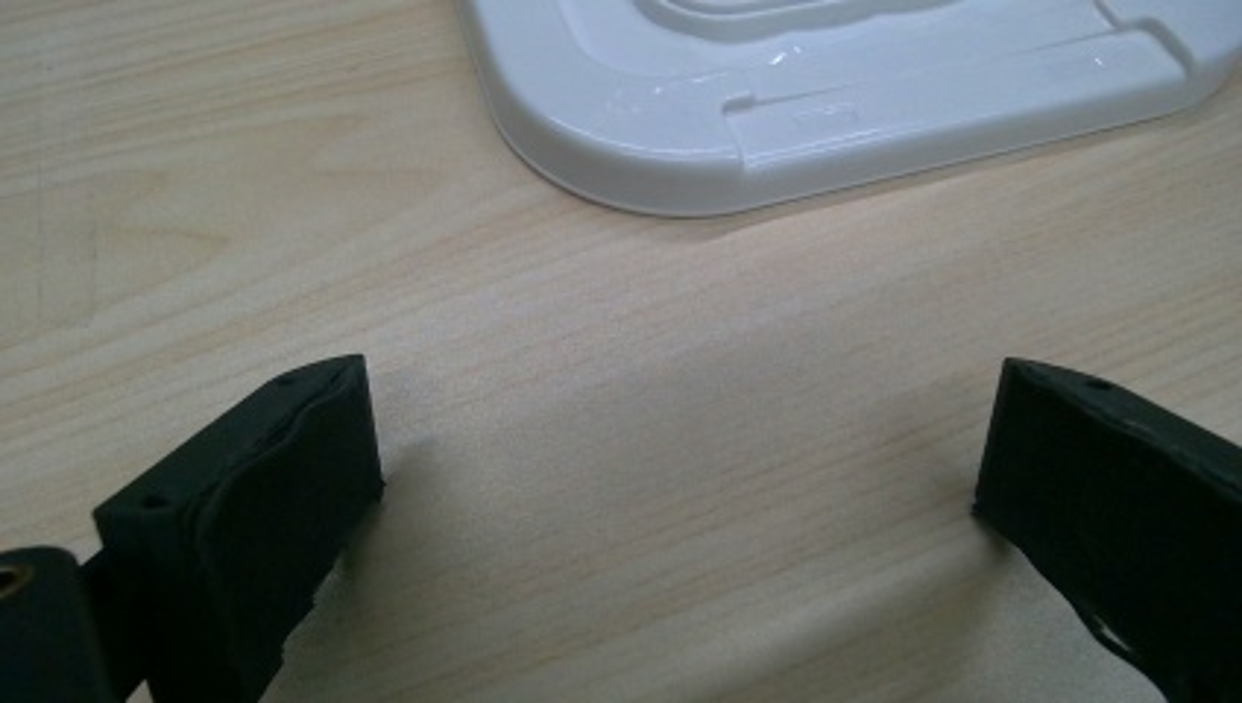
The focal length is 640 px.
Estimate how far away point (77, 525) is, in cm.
9.7
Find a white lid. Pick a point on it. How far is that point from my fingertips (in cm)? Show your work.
Where the fingertips would meet: at (675, 394), depth ≈ 11.4 cm
White lid: at (883, 101), depth ≈ 12.1 cm
Ahead = object depth − fingertip depth = 12.1 − 11.4 = 0.7 cm
Right of the fingertips ≈ 4.1 cm
Down from the fingertips ≈ -5.6 cm
Distance = √(ahead² + right² + down²) = √(0.7² + 4.1² + (-5.6)²) = 7.0 cm
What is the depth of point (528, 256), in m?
0.118
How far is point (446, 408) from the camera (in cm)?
10.5
